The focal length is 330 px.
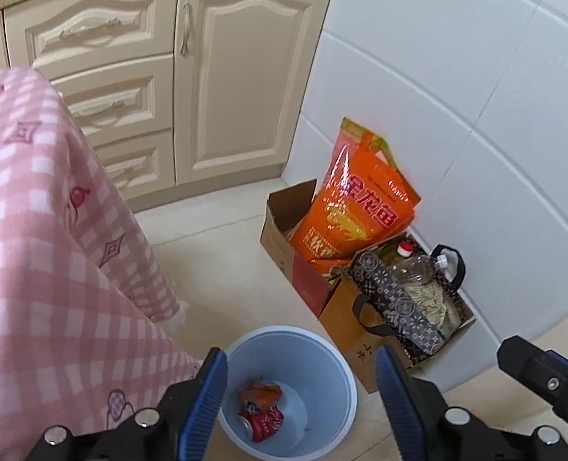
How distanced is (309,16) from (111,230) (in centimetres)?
83.2

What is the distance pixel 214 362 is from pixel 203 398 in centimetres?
1.9

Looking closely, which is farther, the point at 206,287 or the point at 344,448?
the point at 206,287

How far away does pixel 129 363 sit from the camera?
6.30 inches

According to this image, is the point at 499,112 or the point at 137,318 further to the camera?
the point at 499,112

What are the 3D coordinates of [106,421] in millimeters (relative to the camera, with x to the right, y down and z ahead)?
(-84, 85, 116)

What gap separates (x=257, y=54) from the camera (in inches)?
31.92

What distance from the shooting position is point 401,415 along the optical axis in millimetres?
80

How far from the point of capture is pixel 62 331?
0.10m

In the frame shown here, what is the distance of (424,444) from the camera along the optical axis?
62 mm

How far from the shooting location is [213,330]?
0.82 m

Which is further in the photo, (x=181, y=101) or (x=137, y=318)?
(x=181, y=101)

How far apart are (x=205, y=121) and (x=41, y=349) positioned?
0.90 meters

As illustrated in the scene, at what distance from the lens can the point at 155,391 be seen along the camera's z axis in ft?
0.62

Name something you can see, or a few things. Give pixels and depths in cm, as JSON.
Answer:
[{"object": "orange rice bag", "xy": [356, 213], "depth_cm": 79.4}, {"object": "cardboard box", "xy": [292, 245], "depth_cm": 91.3}, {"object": "orange snack wrapper", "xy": [262, 391], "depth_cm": 68.3}, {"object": "crushed red can", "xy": [262, 423], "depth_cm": 63.2}, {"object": "pale blue trash bin", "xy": [334, 373], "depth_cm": 56.4}]

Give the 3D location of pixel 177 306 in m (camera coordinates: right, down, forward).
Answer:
(-0.137, 0.094, 0.398)

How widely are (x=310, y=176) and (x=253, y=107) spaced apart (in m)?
0.30

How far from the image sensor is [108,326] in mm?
143
